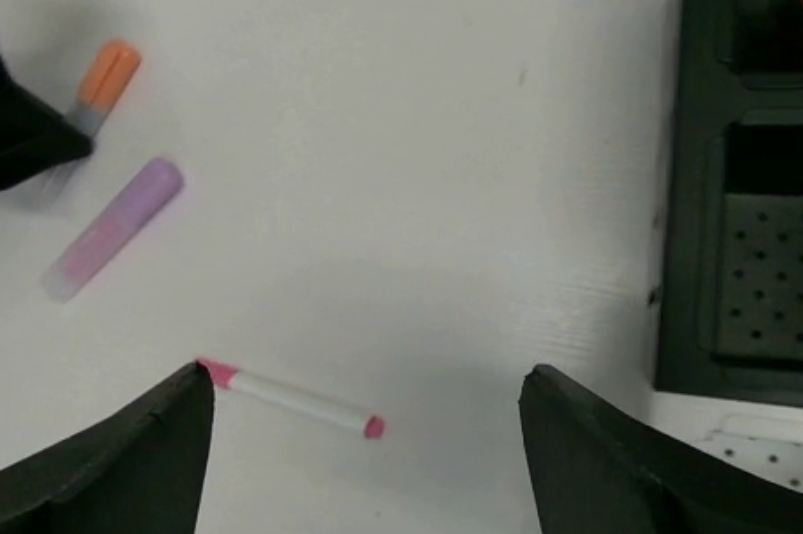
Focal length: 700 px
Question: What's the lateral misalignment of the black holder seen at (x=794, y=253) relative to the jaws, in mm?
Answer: right 184 millimetres

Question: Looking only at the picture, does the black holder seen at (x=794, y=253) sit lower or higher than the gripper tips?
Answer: higher

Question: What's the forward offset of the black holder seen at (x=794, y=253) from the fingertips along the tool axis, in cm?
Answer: around 12.2 centimetres

